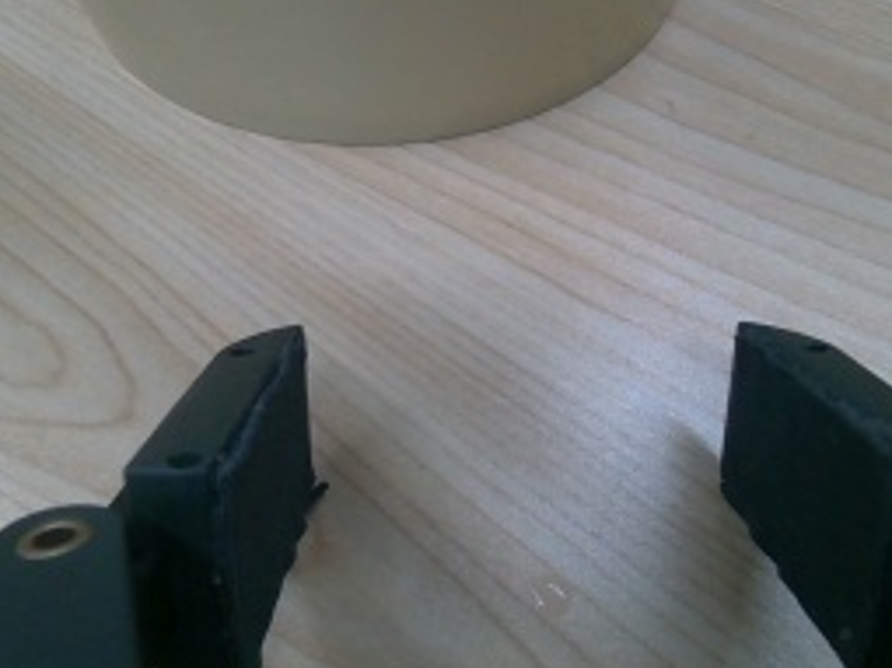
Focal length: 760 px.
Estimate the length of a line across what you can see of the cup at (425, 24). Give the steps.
True size ≈ 10.6 cm
Edges: (96, 24), (655, 24)
Apparent size = 655 - 96 = 559 px
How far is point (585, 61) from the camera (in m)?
0.140
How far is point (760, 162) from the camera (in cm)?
13.9
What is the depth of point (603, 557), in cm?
10.2
